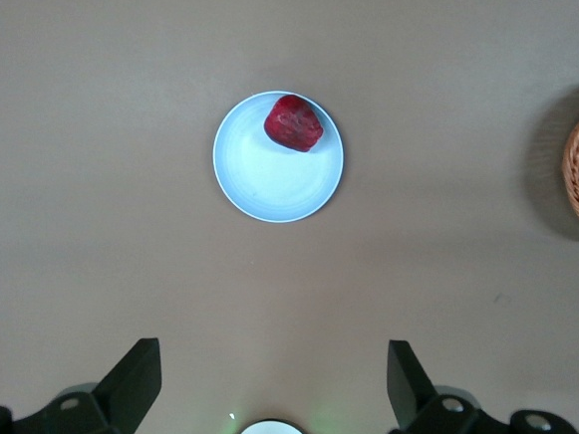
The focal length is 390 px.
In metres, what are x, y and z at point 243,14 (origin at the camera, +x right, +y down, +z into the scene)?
(-0.068, -0.299, 0.569)

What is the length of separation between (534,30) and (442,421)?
633 mm

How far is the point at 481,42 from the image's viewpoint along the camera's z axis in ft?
1.811

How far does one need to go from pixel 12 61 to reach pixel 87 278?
1.203 ft

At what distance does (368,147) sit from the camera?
596 millimetres

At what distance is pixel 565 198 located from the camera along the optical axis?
0.590 m

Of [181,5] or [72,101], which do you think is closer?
[181,5]

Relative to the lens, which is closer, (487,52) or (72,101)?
(487,52)

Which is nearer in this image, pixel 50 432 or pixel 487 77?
pixel 50 432

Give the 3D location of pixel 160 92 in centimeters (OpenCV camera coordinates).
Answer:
(-19.9, -19.4, 60.2)

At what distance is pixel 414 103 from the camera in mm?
577

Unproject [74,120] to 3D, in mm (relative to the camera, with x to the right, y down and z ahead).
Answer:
(-344, -154, 621)

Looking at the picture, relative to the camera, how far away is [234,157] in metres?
0.606

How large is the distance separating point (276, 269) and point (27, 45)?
0.524 metres

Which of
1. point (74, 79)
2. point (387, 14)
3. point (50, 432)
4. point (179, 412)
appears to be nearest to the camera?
point (50, 432)

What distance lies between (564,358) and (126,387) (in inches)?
30.11

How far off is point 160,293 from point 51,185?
0.255 m

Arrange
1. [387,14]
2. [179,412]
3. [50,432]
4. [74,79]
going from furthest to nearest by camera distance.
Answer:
1. [179,412]
2. [74,79]
3. [387,14]
4. [50,432]

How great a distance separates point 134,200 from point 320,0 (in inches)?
16.76

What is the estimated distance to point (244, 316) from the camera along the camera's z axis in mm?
673

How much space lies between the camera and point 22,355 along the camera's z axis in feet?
2.376

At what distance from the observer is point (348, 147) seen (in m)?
0.599

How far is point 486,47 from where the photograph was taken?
1.813ft
